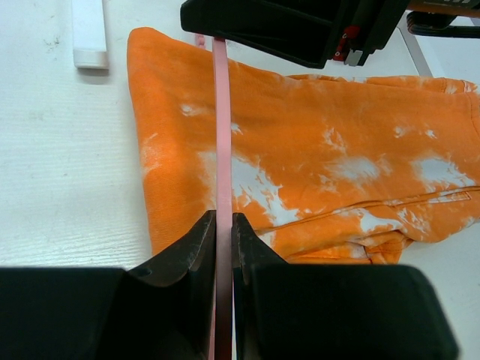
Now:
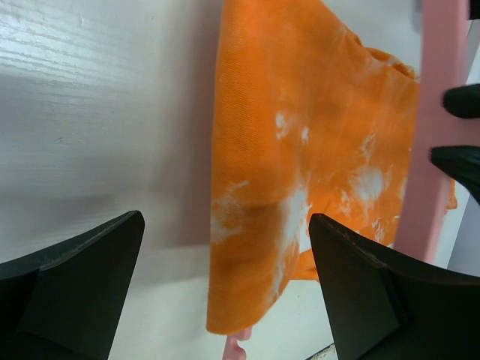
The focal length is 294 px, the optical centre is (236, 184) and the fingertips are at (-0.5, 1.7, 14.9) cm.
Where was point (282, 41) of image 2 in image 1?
[174, 70]
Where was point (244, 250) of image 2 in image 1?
[164, 178]
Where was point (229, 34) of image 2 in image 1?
[129, 69]
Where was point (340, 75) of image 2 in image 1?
[256, 90]
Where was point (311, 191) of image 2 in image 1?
[275, 175]
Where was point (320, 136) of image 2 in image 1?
[261, 132]
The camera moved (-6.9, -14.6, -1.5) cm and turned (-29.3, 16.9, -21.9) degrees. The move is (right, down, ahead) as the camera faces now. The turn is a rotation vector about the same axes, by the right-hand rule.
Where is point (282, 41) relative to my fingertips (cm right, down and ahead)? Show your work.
In image 1: (174, 70)
Lens distortion: small
With the camera's turn undone = (174, 70) rotated by (29.3, -16.9, 21.9) degrees = (137, -259)
Parallax in y = -259 - 41 = -300 px
Pixels from centre = -259 - 184 = -443 px
Depth = (focal length * move down - pixels from centre * move ahead) / parallax = (294 * (-14.6) - (-443) * (-1.5)) / (-300) = (-4292.4 - 664.5) / (-300) = -4956.9 / (-300) = 16.5 cm
Right of the camera = (x - centre x) * depth / focal length = (282 - 236) * 16.5 / 294 = 2.6 cm
Down from the camera = (y - centre y) * depth / focal length = (41 - 184) * 16.5 / 294 = -8.0 cm
From the fingertips = (right, down, depth) - fingertips = (2.6, -8.0, 16.5) - (-0.5, 1.7, 14.9) = (3.1, -9.7, 1.6) cm
Between the fingers? no
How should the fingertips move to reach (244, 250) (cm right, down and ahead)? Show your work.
In image 1: (164, 178)
Lens distortion: small
With the camera's turn undone = (164, 178) rotated by (29.3, -16.9, 21.9) degrees = (81, -60)
Parallax in y = -60 - 250 = -310 px
Pixels from centre = -60 - 184 = -244 px
Depth = (focal length * move down - pixels from centre * move ahead) / parallax = (294 * (-14.6) - (-244) * (-1.5)) / (-310) = (-4292.4 - 366) / (-310) = -4658.4 / (-310) = 15.0 cm
Right of the camera = (x - centre x) * depth / focal length = (244 - 236) * 15.0 / 294 = 0.4 cm
Down from the camera = (y - centre y) * depth / focal length = (250 - 184) * 15.0 / 294 = 3.4 cm
From the fingertips = (right, down, depth) - fingertips = (0.4, 3.4, 15.0) - (-0.5, 1.7, 14.9) = (0.9, 1.7, 0.1) cm
Between the fingers? maybe
